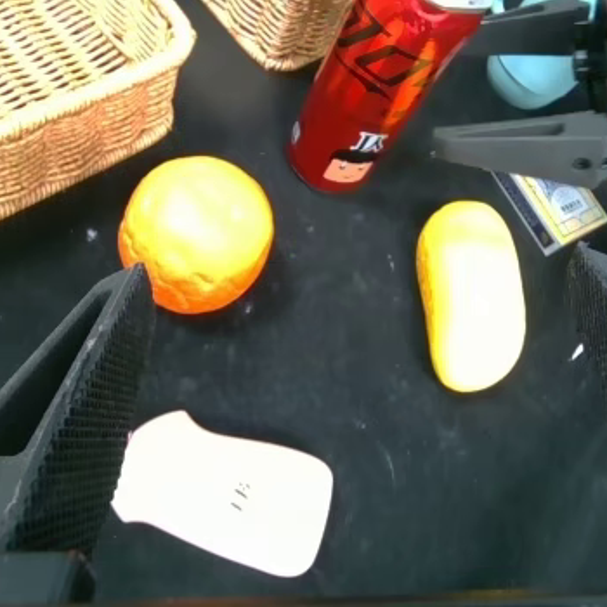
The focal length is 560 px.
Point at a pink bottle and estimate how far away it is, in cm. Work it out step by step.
Pixel: (231, 491)
Opposite edges: (204, 550), (242, 438)
Span in the image = √((242 - 204)² + (550 - 438)²) = 118 px
True span ≈ 4.9 cm
Depth = focal length × true span / span in the image = 560 × 4.9 / 118 = 23.3 cm
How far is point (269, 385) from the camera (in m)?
0.298
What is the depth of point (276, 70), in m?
0.385
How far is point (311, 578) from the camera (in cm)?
26.8
